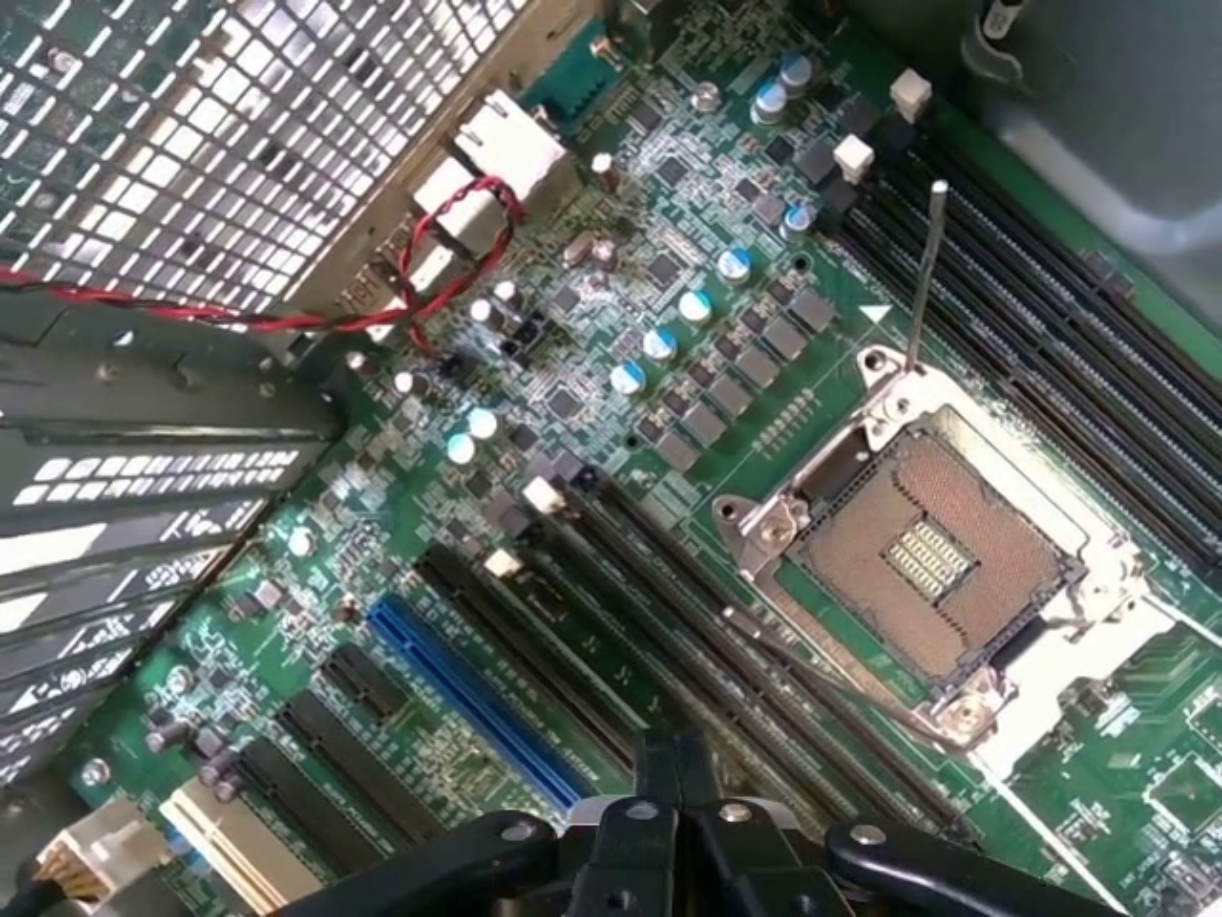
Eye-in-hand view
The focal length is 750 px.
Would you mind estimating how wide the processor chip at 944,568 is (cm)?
6 cm.

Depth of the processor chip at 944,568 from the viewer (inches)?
8 in.

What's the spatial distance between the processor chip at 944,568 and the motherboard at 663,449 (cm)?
8 cm.

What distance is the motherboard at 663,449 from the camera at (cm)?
20 cm.

